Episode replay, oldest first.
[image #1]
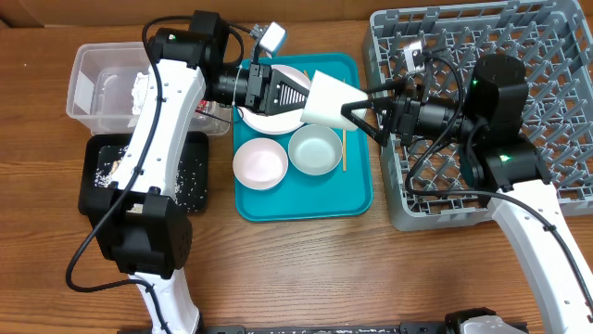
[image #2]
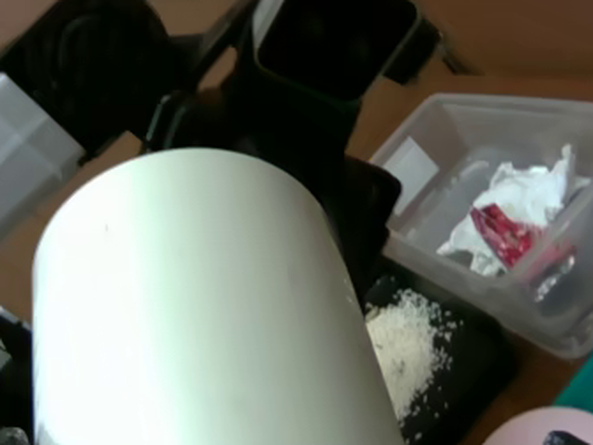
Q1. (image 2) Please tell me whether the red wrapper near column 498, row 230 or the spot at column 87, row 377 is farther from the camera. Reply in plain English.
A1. Looks like the red wrapper near column 498, row 230.

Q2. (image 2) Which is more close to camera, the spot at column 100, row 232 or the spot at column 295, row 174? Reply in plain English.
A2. That's the spot at column 100, row 232.

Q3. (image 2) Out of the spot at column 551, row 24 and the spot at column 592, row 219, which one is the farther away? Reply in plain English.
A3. The spot at column 551, row 24 is further away.

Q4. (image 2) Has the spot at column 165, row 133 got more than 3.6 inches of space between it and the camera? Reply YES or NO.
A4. YES.

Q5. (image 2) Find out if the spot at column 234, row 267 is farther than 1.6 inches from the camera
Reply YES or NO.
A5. YES.

